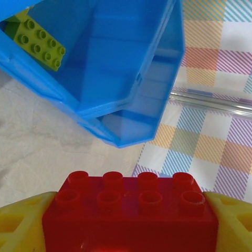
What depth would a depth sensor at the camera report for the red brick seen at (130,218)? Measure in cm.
7.0
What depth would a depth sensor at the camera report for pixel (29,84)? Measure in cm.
21.1
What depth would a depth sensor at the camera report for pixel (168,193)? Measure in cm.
8.4
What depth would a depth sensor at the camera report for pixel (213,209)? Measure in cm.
7.7
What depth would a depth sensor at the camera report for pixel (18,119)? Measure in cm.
24.5
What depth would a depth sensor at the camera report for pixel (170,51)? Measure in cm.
42.1
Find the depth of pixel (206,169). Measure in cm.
68.1
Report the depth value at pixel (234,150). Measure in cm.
67.8
